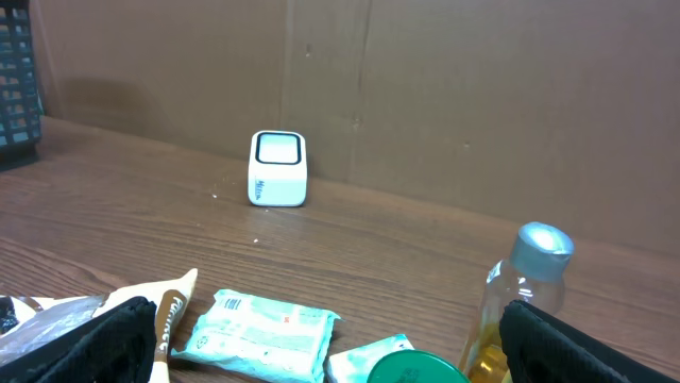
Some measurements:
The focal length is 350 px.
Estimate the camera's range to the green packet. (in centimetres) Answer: approximately 28.5 centimeters
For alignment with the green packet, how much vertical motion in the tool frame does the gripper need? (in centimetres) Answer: 15.8 centimeters down
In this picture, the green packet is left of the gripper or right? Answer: left
